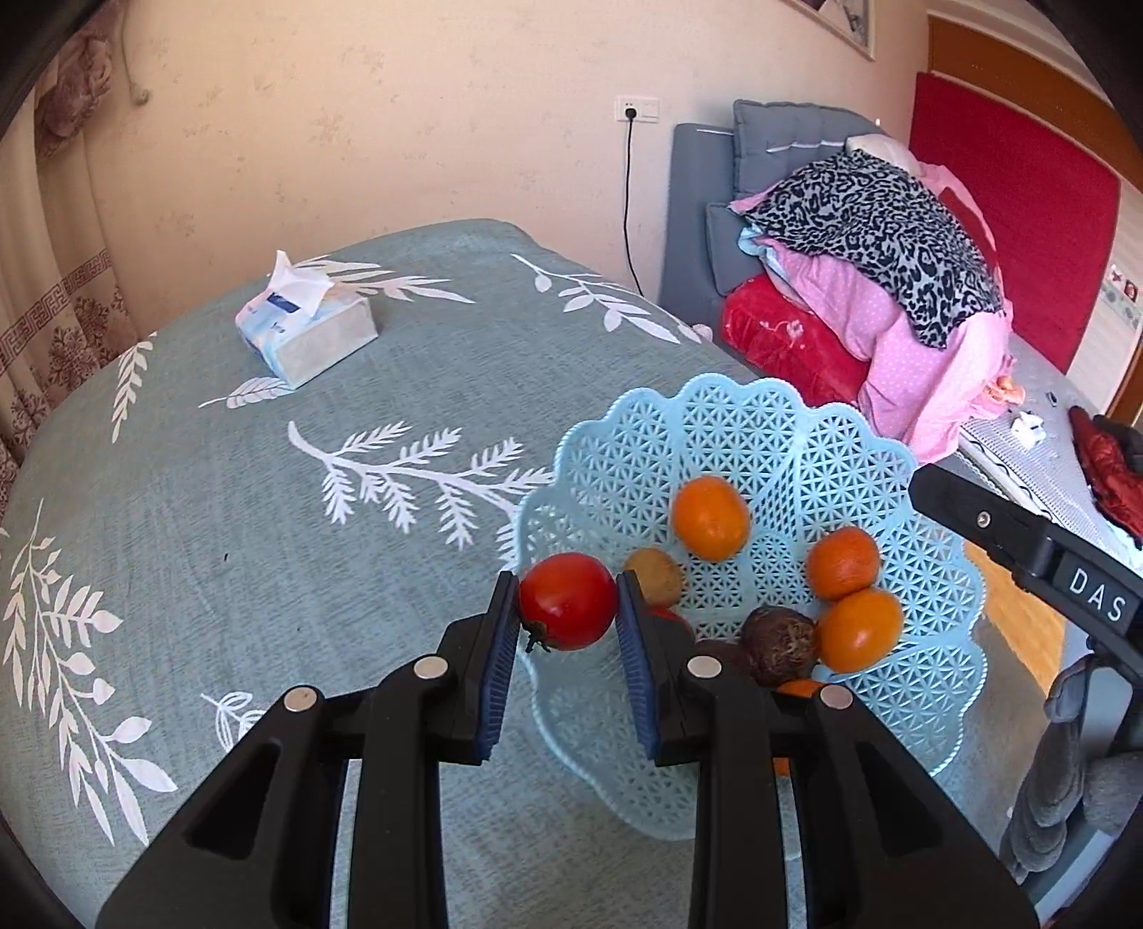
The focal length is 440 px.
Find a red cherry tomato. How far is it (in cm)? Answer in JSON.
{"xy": [569, 598], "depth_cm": 10.9}
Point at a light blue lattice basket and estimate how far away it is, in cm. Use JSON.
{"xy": [811, 472], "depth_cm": 21.4}
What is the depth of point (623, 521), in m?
0.206
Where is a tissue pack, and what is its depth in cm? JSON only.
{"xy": [303, 324], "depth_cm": 27.8}
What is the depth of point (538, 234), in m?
1.188
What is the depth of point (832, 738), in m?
0.054
